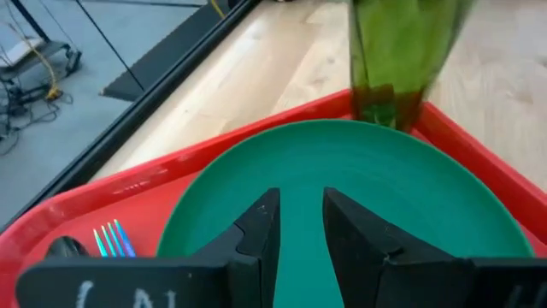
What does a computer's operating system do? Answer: It manages the computer's hardware and lets other programs run on it.
Estimate how much forward motion is left before the fingertips draw even with the dark-bowled spoon at 66,248. Answer in a sentence. Answer: For the fingertips to be even with the dark-bowled spoon at 66,248, the arm must advance 92 millimetres.
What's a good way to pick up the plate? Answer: Pinch it by the rim.
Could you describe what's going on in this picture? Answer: A black two-fingered gripper is held over a red tray on a pale wooden table. The tray holds a round green plate, a green see-through container, and some utensils partly hidden by the gripper. Beyond the table edge there is a grey floor with cables and some equipment on it.
